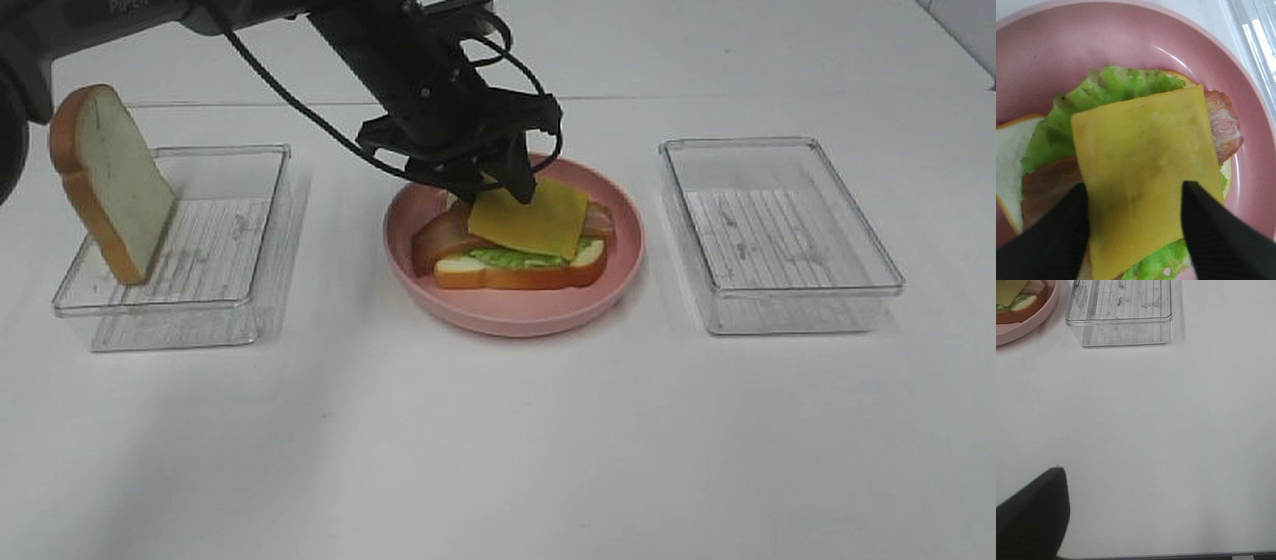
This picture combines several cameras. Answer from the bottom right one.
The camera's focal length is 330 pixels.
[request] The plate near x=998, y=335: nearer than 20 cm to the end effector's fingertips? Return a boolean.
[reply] False
